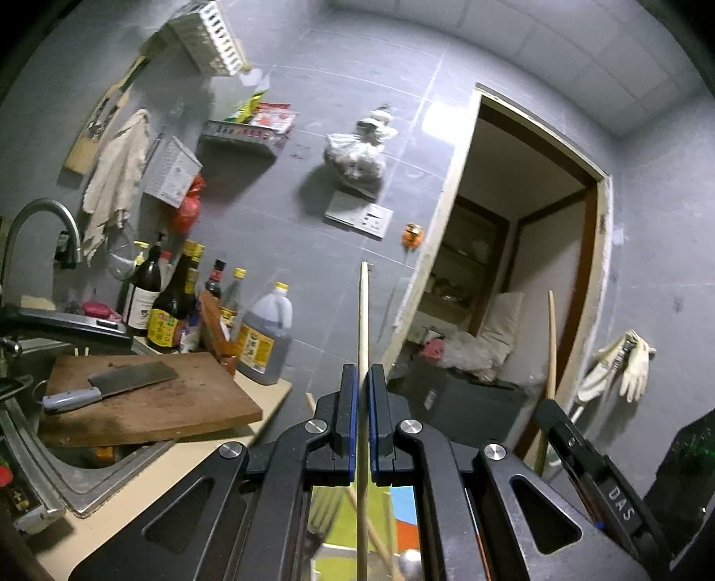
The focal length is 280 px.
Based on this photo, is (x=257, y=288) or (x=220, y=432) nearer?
(x=220, y=432)

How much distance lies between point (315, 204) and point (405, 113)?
1.451ft

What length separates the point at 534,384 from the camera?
43.15 inches

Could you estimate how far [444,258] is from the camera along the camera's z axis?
2068 millimetres

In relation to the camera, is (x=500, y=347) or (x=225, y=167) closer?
(x=225, y=167)

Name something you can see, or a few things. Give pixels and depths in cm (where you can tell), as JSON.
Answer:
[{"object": "cleaver", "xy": [112, 385]}, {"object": "doorway", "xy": [514, 286]}, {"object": "pale wooden chopstick", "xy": [363, 313]}, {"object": "sink", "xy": [67, 483]}, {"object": "wooden cutting board", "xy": [148, 398], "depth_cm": 31.1}]

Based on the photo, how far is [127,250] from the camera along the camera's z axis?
0.512 metres

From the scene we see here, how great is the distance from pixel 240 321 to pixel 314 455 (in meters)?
0.724

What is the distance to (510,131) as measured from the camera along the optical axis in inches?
34.49

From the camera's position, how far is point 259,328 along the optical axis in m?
0.637

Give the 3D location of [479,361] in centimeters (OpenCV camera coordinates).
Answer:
(58.9, 29.3, 122.9)

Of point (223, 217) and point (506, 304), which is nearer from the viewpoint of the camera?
point (223, 217)

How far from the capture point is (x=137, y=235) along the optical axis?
1.777ft

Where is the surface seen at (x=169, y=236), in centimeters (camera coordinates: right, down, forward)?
(-55.9, -19.2, 65.2)

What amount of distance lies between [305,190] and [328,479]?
2.534 feet

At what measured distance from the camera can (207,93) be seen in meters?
0.530

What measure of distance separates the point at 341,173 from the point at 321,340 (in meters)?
0.448

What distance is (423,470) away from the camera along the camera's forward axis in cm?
6.2
